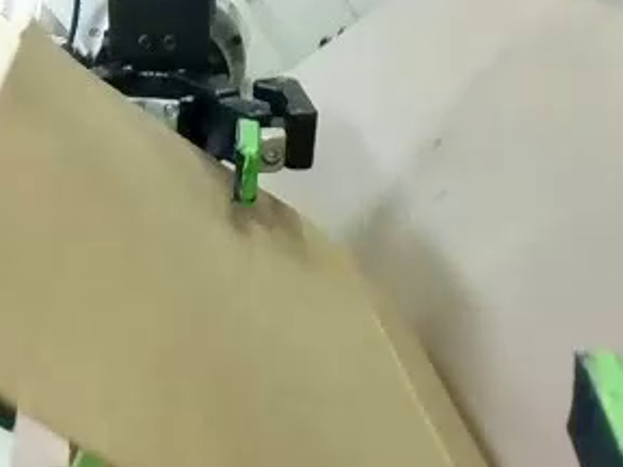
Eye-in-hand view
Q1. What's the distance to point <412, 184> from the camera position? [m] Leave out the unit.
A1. 0.547

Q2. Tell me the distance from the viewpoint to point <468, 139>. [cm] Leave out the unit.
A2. 54.5

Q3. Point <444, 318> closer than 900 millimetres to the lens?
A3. Yes

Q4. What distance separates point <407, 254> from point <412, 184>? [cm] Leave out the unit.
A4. 7.1

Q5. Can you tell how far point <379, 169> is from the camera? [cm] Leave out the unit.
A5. 58.9

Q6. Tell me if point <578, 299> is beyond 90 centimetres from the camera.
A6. No

